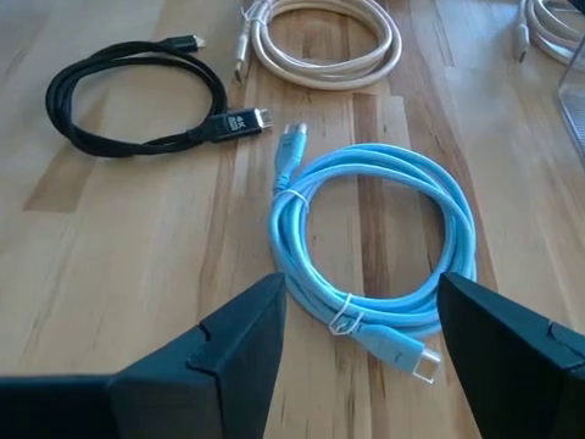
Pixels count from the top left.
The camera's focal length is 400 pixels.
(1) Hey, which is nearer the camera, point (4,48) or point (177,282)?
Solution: point (177,282)
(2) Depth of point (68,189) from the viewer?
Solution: 271 millimetres
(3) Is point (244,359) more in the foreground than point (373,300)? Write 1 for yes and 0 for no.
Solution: 1
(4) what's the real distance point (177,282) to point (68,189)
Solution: 101 millimetres
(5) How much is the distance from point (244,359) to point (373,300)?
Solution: 159 millimetres
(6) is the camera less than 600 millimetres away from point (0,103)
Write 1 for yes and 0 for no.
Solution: 1
